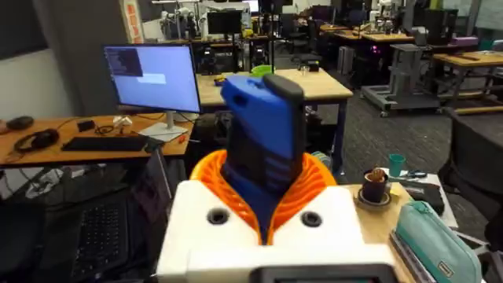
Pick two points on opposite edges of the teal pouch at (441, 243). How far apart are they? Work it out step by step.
Actual size ≈ 10.4 cm
Edge pixels: (421, 262), (453, 233)
Apparent size = √((453 - 421)² + (262 - 233)²) = 43 px
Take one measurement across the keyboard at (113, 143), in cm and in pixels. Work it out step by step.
Actual size ≈ 45.4 cm
Edge pixels: (63, 145), (146, 143)
Apparent size = √((146 - 63)² + (145 - 143)²) = 83 px
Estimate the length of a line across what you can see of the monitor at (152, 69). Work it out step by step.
Actual size ≈ 37.0 cm
Edge pixels: (152, 45), (152, 108)
Apparent size = 108 - 45 = 63 px
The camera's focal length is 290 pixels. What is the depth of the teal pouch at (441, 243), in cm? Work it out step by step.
Distance = focal length · actual size / apparent size = 290 · 10.4 / 43 = 70.1 cm
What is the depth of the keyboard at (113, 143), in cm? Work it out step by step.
Distance = focal length · actual size / apparent size = 290 · 45.4 / 83 = 158.6 cm
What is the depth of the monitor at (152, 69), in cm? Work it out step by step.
Distance = focal length · actual size / apparent size = 290 · 37.0 / 63 = 170.3 cm
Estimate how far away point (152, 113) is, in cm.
203.9
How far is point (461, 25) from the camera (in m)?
4.49
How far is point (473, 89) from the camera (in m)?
4.27
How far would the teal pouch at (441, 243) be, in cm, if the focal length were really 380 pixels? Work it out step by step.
Distance = focal length · actual size / apparent size = 380 · 10.4 / 43 = 91.9 cm
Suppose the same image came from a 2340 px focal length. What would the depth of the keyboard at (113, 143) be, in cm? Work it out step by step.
Distance = focal length · actual size / apparent size = 2340 · 45.4 / 83 = 1280.0 cm
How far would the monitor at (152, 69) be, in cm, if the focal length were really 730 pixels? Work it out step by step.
Distance = focal length · actual size / apparent size = 730 · 37.0 / 63 = 428.7 cm
